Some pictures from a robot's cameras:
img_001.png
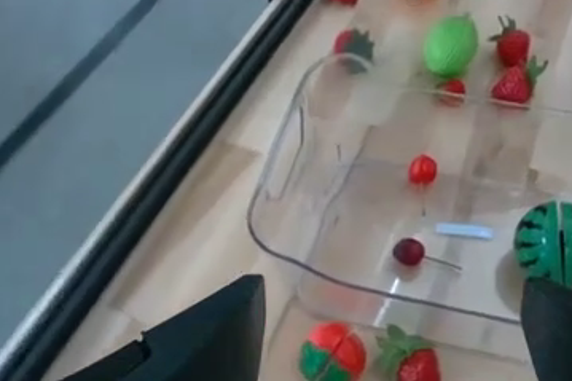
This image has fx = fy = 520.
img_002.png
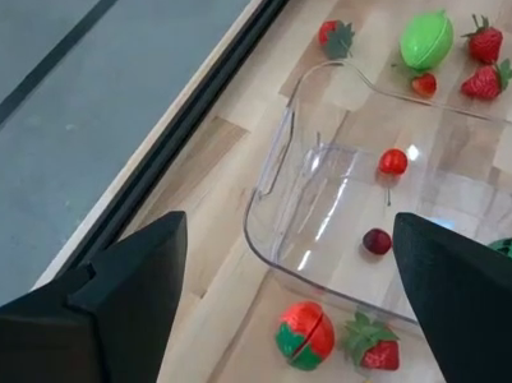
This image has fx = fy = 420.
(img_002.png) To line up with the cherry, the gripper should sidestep right.
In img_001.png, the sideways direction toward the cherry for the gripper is right.
